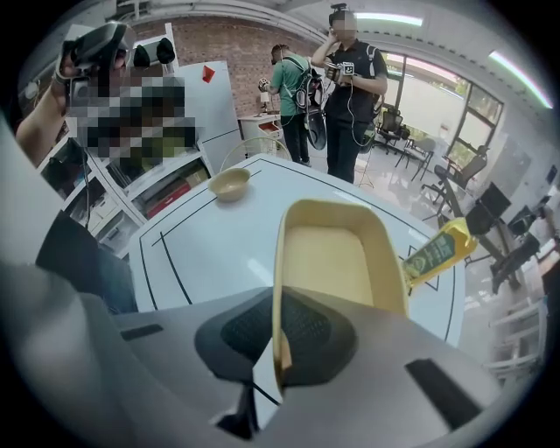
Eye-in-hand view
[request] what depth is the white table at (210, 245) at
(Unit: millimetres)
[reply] approx. 262mm
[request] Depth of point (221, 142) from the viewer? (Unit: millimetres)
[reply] approx. 1379mm
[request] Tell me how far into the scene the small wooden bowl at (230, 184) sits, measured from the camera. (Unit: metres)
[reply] approx. 0.373m
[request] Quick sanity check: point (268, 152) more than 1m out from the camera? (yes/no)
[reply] yes
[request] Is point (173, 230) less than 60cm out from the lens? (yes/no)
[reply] yes
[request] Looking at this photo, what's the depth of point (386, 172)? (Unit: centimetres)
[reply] approx. 184.7cm
